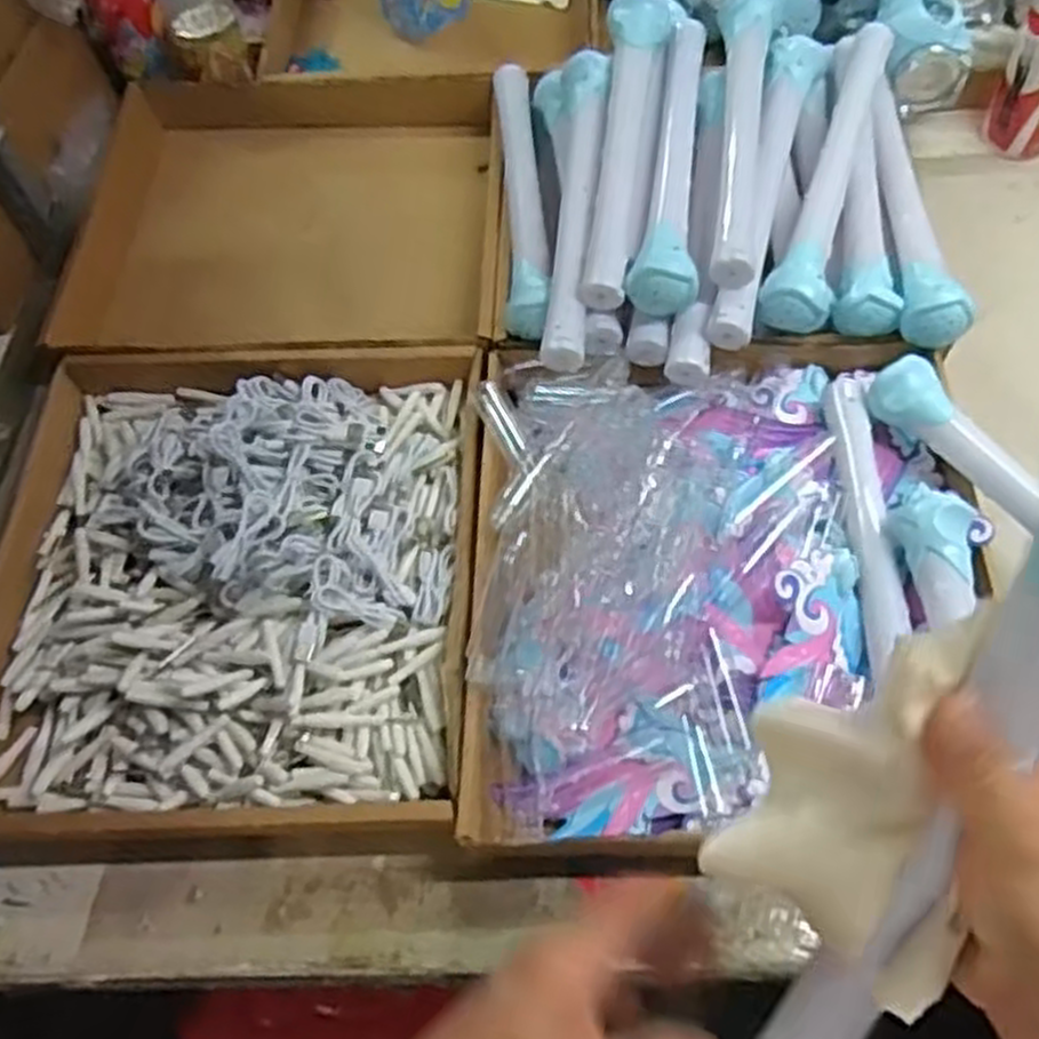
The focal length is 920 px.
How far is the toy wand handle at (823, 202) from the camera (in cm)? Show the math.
Endpoints: (860, 30), (790, 334)
Physical size ≈ 25.9 cm
Size in the image = √((860 − 790)² + (334 − 30)²) = 312 px
Distance = focal length × physical size ÷ size in the image = 920 × 25.9 ÷ 312 = 76.4 cm
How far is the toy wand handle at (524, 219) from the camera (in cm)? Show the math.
Endpoints: (515, 64), (530, 341)
Physical size ≈ 24.5 cm
Size in the image = √((530 − 515)² + (341 − 64)²) = 277 px
Distance = focal length × physical size ÷ size in the image = 920 × 24.5 ÷ 277 = 81.4 cm
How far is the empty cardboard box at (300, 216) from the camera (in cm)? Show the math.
Endpoints: (81, 230), (498, 221)
Physical size ≈ 40.6 cm
Size in the image = √((498 − 81)² + (230 − 221)²) = 417 px
Distance = focal length × physical size ÷ size in the image = 920 × 40.6 ÷ 417 = 89.6 cm
